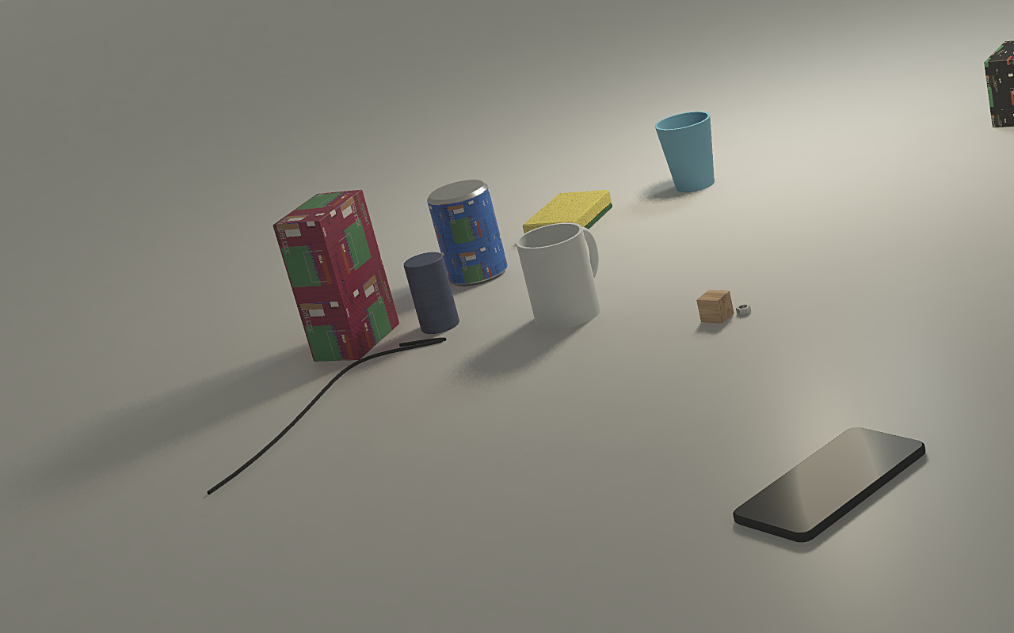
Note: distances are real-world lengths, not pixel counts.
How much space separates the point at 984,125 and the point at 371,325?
819 millimetres

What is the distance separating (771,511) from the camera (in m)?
1.244

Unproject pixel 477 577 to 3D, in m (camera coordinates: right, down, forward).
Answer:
(-0.023, 0.206, 1.272)

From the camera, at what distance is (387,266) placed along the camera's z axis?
2.052m

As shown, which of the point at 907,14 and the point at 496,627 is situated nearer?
the point at 496,627

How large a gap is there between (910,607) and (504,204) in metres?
1.173

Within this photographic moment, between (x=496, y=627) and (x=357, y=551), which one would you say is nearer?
(x=496, y=627)

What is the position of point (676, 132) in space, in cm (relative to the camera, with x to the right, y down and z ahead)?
(21.0, -22.9, 200.7)

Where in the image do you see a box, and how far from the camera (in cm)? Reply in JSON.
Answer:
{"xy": [337, 275], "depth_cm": 173.7}

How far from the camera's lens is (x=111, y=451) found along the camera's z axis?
169.3 cm

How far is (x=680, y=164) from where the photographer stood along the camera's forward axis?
2.029 metres

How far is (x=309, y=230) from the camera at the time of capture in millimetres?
1722

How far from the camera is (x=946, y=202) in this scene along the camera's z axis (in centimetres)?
179.9

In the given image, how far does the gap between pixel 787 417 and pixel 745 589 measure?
27.0cm

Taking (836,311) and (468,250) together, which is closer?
(836,311)

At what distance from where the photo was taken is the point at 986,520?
3.861 feet

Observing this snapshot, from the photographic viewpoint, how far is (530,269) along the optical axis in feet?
5.584

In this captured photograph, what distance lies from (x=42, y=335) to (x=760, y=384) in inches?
41.90

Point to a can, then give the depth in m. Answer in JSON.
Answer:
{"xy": [467, 233], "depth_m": 1.881}
